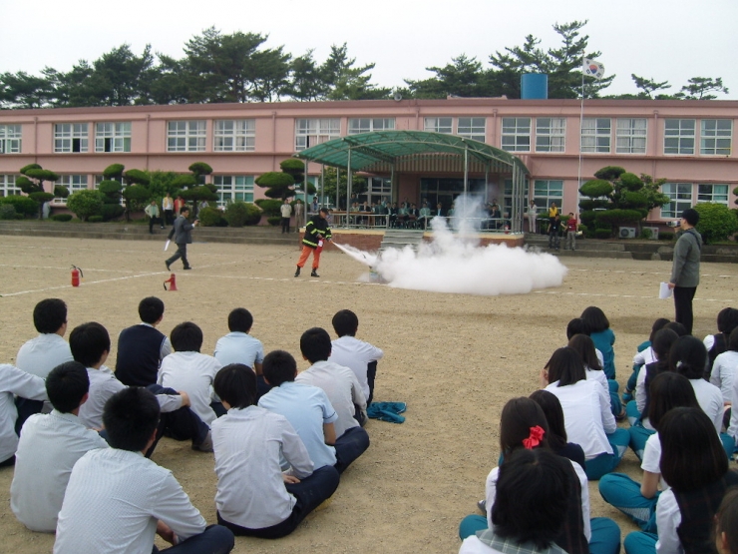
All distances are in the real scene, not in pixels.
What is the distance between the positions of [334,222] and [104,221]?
14718 millimetres

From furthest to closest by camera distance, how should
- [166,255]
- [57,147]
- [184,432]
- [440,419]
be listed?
[57,147] → [166,255] → [440,419] → [184,432]

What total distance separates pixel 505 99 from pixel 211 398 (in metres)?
32.7

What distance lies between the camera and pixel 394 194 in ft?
112

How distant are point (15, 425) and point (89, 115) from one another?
41401 mm

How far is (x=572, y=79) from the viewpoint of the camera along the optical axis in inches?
2079

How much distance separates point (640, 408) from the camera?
5.81m

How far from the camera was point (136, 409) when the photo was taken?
132 inches

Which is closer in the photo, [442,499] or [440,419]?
[442,499]

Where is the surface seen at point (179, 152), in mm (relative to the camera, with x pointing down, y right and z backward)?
(-7294, -11116, -40625)

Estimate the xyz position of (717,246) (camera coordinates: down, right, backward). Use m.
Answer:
(-1.23, 13.91, -27.70)

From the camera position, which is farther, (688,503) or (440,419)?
(440,419)

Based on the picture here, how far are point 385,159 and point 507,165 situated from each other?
552 cm

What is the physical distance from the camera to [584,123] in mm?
34875

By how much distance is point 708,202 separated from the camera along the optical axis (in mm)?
31438

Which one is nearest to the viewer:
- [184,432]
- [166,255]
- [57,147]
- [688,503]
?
[688,503]

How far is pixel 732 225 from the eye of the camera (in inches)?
1110

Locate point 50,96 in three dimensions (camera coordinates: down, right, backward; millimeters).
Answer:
(-16176, -28554, -62219)

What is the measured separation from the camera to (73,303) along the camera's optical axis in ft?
40.1

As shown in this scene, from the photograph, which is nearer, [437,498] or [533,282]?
[437,498]

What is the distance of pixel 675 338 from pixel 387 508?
290 cm

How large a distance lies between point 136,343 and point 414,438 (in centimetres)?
252

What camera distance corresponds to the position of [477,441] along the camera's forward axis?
594 cm
